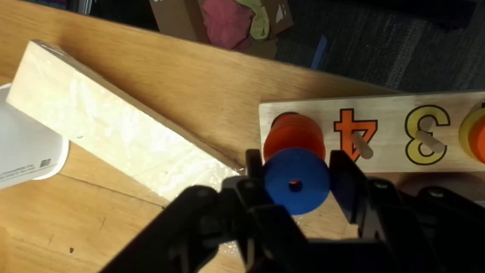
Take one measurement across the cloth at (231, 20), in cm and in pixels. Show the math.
Real size ~ 15.7 cm
Opposite edges: (205, 17), (251, 23)
Size in pixels = sqrt((251 - 205)**2 + (23 - 17)**2) = 46 px
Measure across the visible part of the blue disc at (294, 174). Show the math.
Real size ~ 3.5 cm
Opposite edges: (278, 151), (317, 207)
Size in pixels = sqrt((317 - 278)**2 + (207 - 151)**2) = 68 px
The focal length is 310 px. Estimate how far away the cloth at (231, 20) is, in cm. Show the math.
Depth = focal length * real size / size in pixels = 310 * 15.7 / 46 = 105.8 cm
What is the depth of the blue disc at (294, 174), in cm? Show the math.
Depth = focal length * real size / size in pixels = 310 * 3.5 / 68 = 16.0 cm
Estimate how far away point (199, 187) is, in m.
0.120
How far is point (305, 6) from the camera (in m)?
1.009
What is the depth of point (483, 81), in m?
0.966
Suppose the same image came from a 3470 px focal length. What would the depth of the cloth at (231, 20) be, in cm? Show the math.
Depth = focal length * real size / size in pixels = 3470 * 15.7 / 46 = 1184.3 cm
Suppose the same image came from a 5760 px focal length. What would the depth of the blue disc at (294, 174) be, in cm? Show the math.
Depth = focal length * real size / size in pixels = 5760 * 3.5 / 68 = 296.5 cm
